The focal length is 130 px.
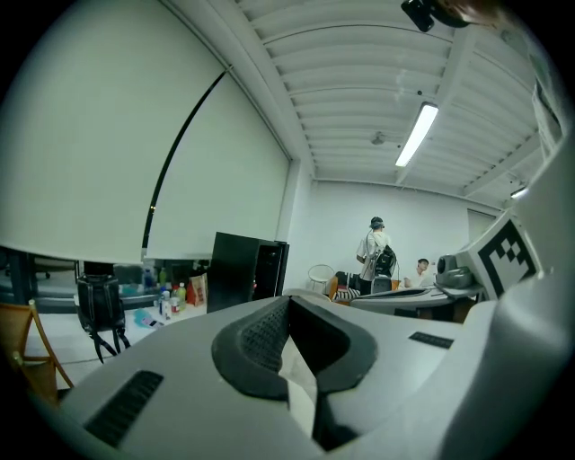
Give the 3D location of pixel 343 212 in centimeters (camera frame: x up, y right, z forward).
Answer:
(35.6, 123.1, 287.6)

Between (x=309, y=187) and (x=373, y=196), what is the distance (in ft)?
4.82

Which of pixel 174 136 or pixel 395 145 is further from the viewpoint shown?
pixel 395 145

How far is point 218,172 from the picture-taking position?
3.489 ft

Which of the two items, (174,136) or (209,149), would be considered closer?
(174,136)

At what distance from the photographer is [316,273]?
2.73 meters

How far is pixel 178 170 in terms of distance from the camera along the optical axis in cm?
73.9

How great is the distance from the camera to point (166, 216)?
0.72 meters

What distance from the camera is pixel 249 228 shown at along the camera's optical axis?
5.146 ft

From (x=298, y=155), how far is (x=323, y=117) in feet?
2.58

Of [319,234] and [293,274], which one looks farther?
[319,234]

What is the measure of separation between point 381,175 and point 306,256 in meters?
2.50

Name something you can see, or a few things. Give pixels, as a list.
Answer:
- backpack (99, 305)

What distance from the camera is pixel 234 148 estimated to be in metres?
1.16

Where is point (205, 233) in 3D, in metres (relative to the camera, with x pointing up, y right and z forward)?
(-0.039, -0.686, 1.026)

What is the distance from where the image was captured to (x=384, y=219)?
2.56m

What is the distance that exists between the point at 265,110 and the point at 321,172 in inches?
79.33

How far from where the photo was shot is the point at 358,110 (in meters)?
1.34
